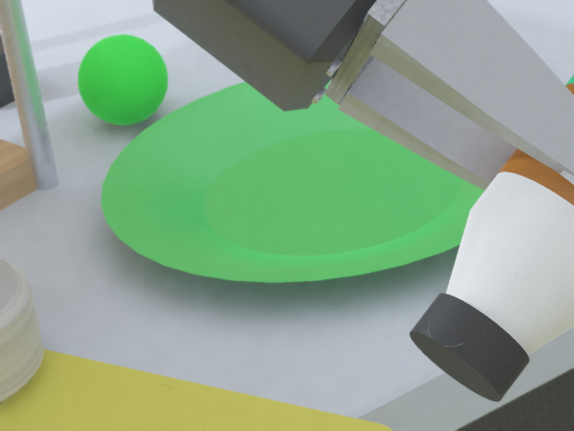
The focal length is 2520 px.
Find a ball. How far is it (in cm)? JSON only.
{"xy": [123, 79], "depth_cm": 108.7}
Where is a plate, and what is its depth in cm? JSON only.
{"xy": [279, 193], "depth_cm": 102.8}
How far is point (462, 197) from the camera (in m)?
1.00
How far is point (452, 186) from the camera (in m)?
1.01
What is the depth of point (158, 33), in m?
1.19
